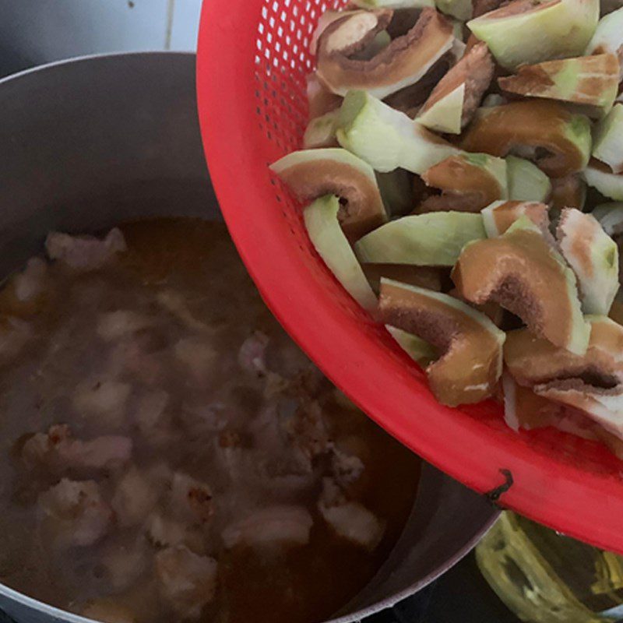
Input: What does the chopped green fig at <526, 283> measure across, in inches?
Output: about 1.0in
Input: Please, the length of the pork piece at <75, 451>, in inches?
Output: about 2.1in
Input: What's the depth to the pork piece at <75, 451>, in inches?
Output: about 21.2in
Input: Measure longest side of the chopped green fig at <526, 283>. In inches, please.
Output: about 2.0in
